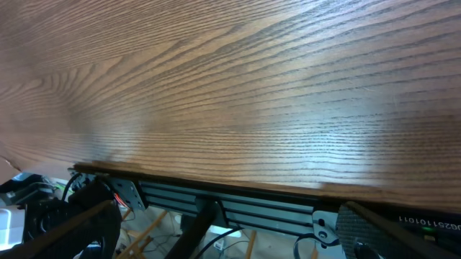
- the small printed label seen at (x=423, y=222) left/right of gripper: Right
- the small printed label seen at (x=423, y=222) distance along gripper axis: 7.7 centimetres
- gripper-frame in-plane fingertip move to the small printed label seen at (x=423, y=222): 16.7 centimetres to the right, then 8.6 centimetres down
